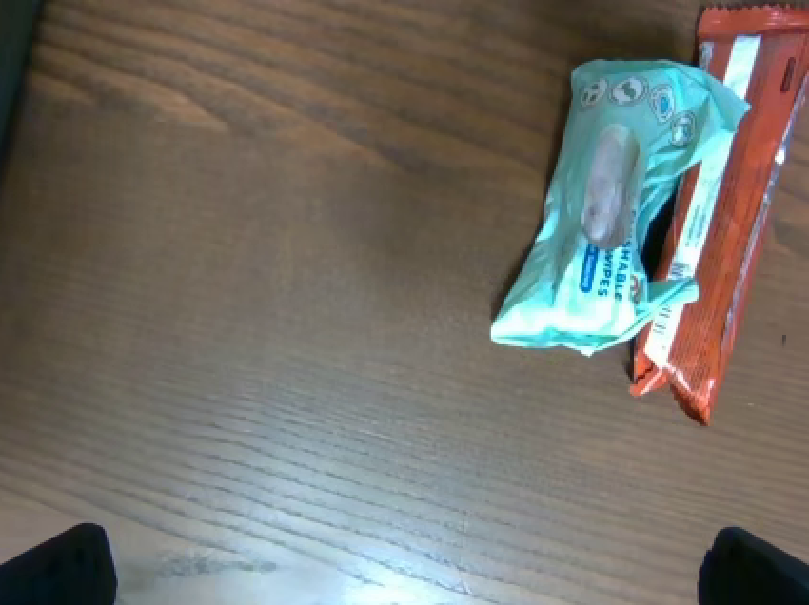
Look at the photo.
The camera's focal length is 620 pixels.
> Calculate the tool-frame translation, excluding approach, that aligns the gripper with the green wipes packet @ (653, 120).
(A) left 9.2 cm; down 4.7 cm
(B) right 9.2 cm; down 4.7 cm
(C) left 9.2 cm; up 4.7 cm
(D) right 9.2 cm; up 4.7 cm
(D) right 9.2 cm; up 4.7 cm
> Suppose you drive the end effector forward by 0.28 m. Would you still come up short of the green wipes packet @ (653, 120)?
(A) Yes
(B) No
(B) No
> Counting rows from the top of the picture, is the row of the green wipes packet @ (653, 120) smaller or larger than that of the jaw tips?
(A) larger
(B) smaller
(B) smaller
